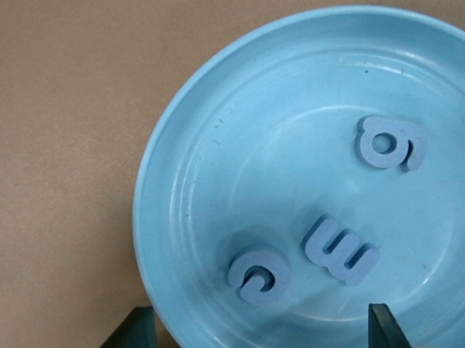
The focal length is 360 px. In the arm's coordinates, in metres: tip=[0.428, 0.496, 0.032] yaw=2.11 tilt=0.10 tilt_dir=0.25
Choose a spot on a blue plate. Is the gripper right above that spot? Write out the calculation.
Blue plate: pixel (199, 169)
Where the gripper would land: (265, 285)
Error right in the picture ≈ -0.031 m
Error up in the picture ≈ 0.062 m
Picture right, in the arm's axes = (cos(yaw), sin(yaw)) = (cos(2.11), sin(2.11)) = (-0.513, 0.858)
Picture up, in the arm's axes = (-sin(yaw), cos(yaw)) = (-0.858, -0.513)
Move = error right × picture right + error up × picture up = -0.031 × (-0.513, 0.858) + 0.062 × (-0.858, -0.513) = (-0.037, -0.058) m
Target = tip + move = (0.428, 0.496) + (-0.037, -0.058) = (0.391, 0.438) m
Length of the move = √((-0.037)² + (-0.058)²) = 0.069 m
Lined up (within 0.02 m)? 0.069 ≥ 0.02, so no
